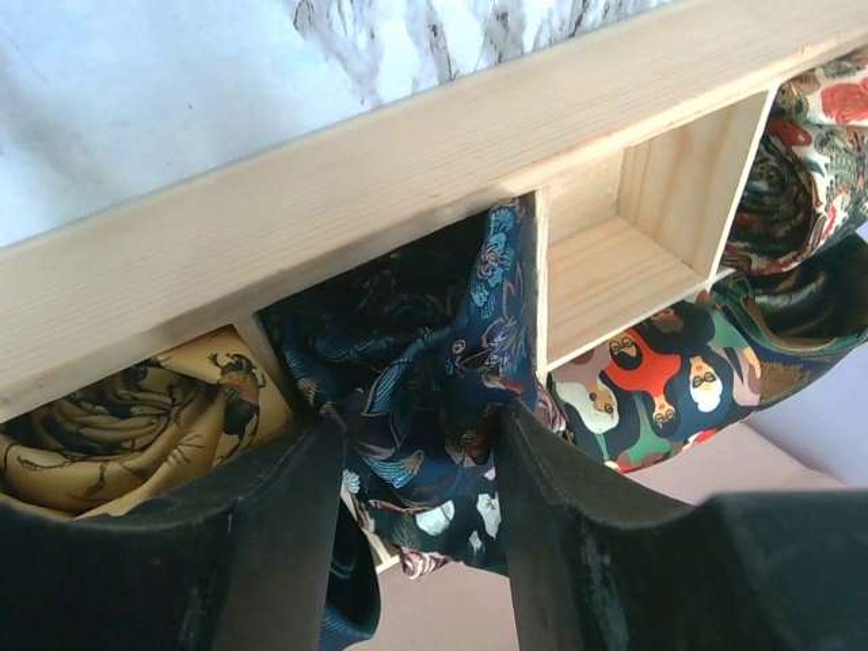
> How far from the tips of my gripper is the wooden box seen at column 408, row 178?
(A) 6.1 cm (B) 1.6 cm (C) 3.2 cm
(A)
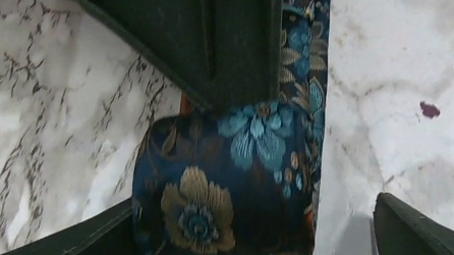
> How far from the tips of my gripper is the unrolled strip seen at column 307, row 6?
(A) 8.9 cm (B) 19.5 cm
(A)
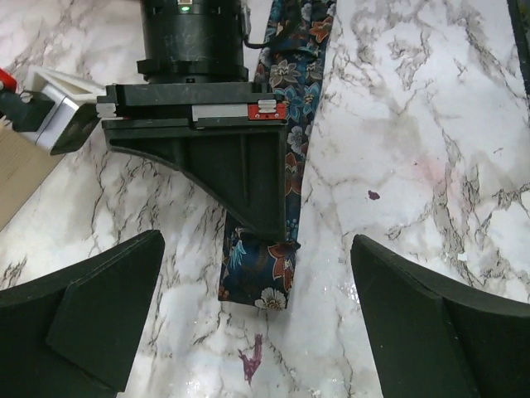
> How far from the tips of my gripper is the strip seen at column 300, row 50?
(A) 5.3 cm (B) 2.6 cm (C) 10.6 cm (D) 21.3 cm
(D)
